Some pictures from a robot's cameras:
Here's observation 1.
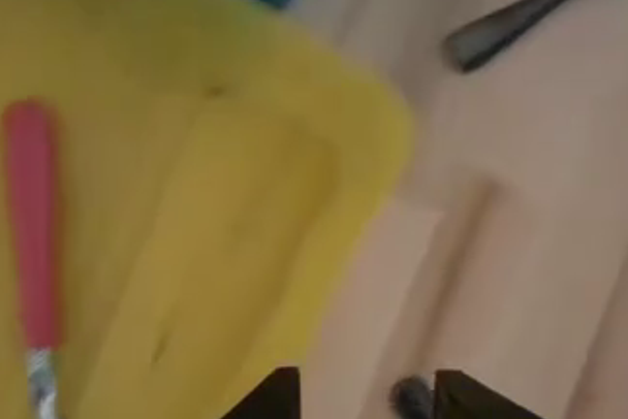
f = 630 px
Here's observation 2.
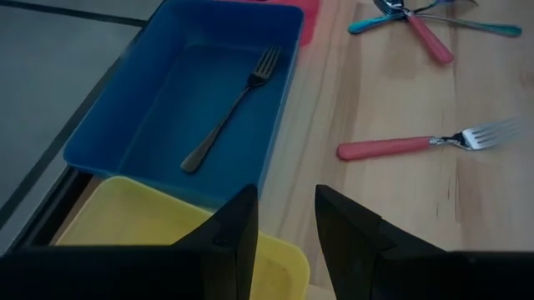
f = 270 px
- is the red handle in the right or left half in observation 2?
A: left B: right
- B
